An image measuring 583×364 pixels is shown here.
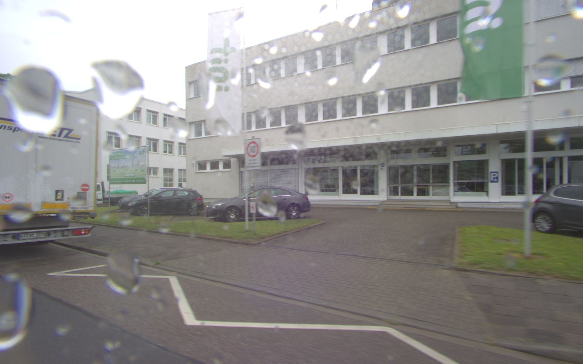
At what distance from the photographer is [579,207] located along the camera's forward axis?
26.1 feet

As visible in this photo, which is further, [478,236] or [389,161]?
[389,161]

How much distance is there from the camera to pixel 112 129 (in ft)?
116

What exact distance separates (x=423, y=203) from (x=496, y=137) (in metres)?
4.88

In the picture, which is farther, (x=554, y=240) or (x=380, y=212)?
(x=380, y=212)

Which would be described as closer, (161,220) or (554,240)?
(554,240)

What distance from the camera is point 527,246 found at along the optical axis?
674 cm

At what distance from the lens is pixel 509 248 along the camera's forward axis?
6648mm

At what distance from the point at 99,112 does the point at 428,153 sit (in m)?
21.3

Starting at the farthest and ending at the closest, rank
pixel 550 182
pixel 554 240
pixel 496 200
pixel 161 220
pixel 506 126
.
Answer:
pixel 550 182, pixel 496 200, pixel 506 126, pixel 161 220, pixel 554 240

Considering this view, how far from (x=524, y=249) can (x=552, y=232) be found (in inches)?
132

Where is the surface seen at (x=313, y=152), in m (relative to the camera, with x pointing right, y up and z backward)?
(1.55, 2.42, -21.40)

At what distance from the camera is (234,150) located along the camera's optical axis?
22.9m

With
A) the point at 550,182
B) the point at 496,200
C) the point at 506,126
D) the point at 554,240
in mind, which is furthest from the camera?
the point at 550,182

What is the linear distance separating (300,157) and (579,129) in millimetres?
15083

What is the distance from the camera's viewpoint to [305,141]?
65.1 feet

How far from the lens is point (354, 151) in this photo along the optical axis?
20.4 meters

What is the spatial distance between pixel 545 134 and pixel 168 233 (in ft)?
58.3

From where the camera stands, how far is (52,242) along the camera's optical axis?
9084 mm

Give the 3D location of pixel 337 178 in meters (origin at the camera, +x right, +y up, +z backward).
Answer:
(3.32, 0.65, -21.68)

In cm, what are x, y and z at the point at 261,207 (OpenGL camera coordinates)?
(-130, -81, -1285)

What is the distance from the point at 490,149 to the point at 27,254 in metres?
19.9

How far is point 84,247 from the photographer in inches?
317
